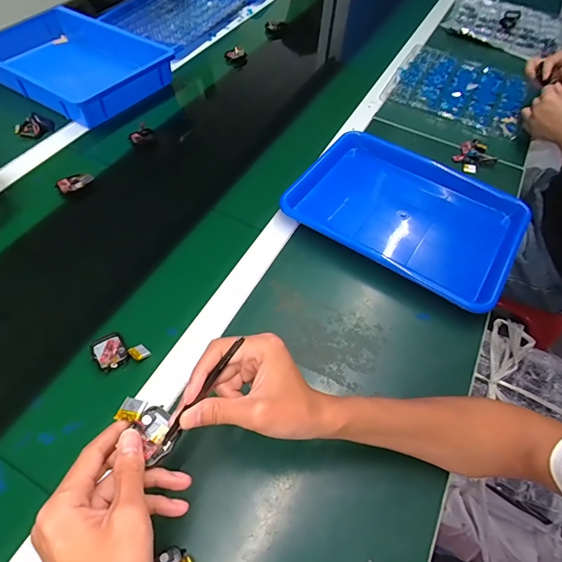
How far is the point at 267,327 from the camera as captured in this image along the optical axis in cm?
50.9

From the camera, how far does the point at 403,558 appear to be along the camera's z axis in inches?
14.62

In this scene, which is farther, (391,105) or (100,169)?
(391,105)

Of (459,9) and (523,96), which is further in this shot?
(459,9)

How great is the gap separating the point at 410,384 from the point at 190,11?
100.9 cm

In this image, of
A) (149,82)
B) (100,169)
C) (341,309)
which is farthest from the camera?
(149,82)

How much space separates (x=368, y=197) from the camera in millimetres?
641

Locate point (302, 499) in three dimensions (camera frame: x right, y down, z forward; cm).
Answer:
(2.1, 21.9, 39.6)

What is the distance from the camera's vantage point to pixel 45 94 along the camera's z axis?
0.73 m

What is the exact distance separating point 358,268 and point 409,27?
0.87 metres

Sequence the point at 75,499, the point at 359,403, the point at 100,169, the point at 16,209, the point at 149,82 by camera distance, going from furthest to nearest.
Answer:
the point at 149,82 → the point at 100,169 → the point at 16,209 → the point at 359,403 → the point at 75,499

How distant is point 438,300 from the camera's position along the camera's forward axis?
0.52 metres

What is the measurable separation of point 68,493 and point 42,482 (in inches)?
7.03

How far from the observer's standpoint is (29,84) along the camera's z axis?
0.74m

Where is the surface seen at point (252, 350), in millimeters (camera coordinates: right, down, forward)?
(-24, 59, 333)

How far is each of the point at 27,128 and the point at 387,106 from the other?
2.241ft

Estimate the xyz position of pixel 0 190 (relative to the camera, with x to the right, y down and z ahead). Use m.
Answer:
(-0.449, -0.145, 0.635)

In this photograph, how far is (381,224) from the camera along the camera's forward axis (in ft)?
2.00

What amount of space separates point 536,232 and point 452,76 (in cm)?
39.7

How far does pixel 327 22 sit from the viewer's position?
155.5 centimetres

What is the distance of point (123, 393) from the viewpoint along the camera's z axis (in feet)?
1.48

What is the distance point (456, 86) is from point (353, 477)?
826mm

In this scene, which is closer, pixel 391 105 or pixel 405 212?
pixel 405 212
